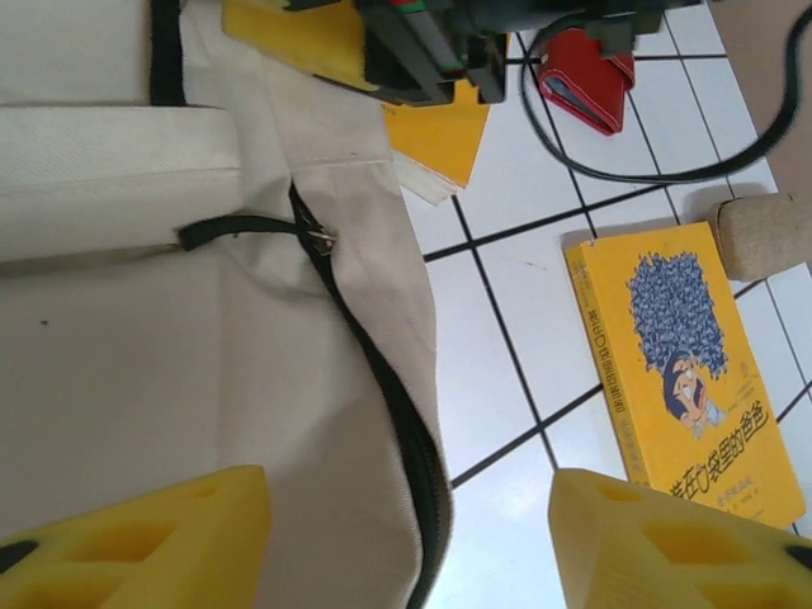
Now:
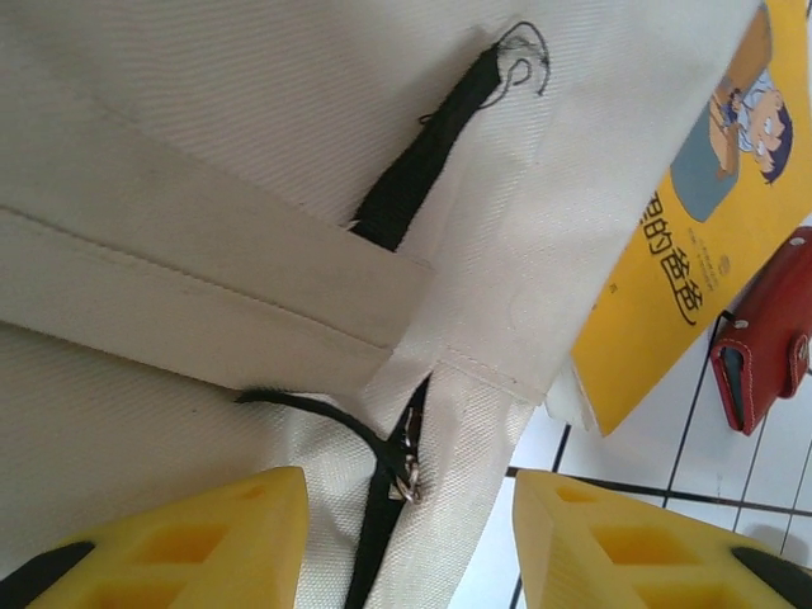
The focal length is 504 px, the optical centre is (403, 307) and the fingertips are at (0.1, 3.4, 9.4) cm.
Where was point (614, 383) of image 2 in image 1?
[447, 150]
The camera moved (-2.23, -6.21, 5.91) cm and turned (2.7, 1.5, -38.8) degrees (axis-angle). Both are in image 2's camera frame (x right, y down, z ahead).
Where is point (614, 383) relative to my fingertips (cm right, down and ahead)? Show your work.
In image 1: (447, 150)
Lens distortion: small
With the camera's turn undone = (447, 150) rotated by (-2.7, -1.5, 38.8) degrees = (514, 231)
Shift in y = 231 − 383 = -152 px
Pixels from centre = 231 − 307 = -76 px
Depth = (focal length × move down − pixels from centre × move ahead) ÷ shift = (504 × (-6.21) − (-76) × 5.91) ÷ (-152) = (-3129.84 − (-449.16)) ÷ (-152) = -2680.68 ÷ (-152) = 17.6 cm
Right of the camera = (x − centre x) × depth ÷ focal length = (614 − 403) × 17.6 ÷ 504 = 7.4 cm
Down from the camera = (y − centre y) × depth ÷ focal length = (383 − 307) × 17.6 ÷ 504 = 2.7 cm
From the fingertips = (right, down, depth) − fingertips = (7.4, 2.7, 17.6) − (0.1, 3.4, 9.4) = (7.3, -0.7, 8.2) cm
Between the fingers? no
